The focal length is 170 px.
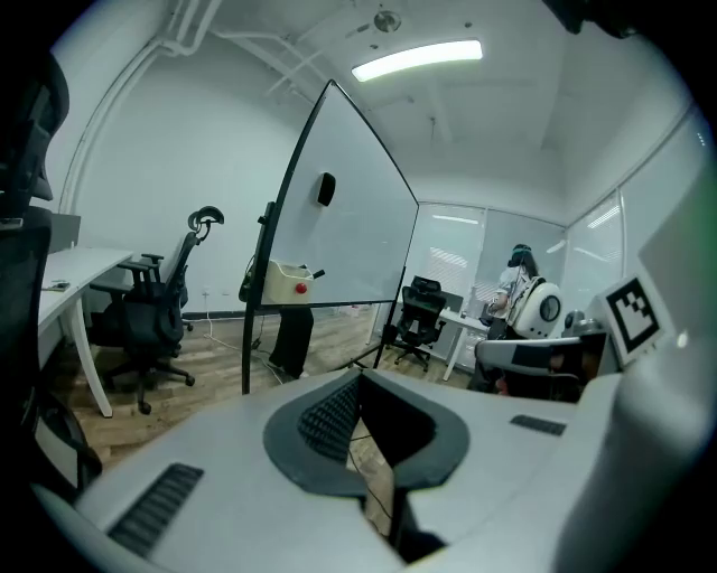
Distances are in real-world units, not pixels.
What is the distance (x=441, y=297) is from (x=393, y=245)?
0.932 m

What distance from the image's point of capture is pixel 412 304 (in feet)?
6.266

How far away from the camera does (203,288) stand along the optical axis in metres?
1.611

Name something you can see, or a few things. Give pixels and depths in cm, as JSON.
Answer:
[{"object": "marker", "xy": [318, 273], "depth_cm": 52.1}]

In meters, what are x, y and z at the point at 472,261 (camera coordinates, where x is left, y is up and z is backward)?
(-1.683, 0.369, -2.200)

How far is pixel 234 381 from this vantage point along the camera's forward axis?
1.039 m

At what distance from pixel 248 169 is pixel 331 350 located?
2.459 meters

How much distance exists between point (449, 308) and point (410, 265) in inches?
35.79

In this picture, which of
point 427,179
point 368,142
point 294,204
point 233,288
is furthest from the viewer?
point 427,179

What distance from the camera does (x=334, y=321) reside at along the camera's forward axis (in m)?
2.968

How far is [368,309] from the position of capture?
11.851 feet

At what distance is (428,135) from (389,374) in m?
3.684

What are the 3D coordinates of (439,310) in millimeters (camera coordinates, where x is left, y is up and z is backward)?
(-893, -265, -1727)

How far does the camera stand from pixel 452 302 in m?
2.239

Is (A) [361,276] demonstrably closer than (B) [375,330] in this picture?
Yes

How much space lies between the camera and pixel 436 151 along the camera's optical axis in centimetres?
245.7

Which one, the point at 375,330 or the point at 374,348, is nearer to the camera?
the point at 374,348

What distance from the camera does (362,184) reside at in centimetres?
72.3
